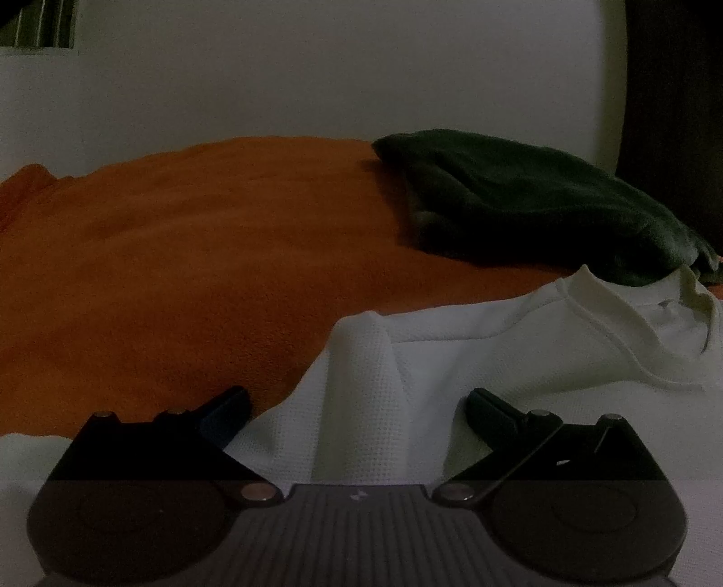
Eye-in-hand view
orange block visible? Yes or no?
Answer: no
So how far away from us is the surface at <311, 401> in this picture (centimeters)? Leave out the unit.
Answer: 12.6
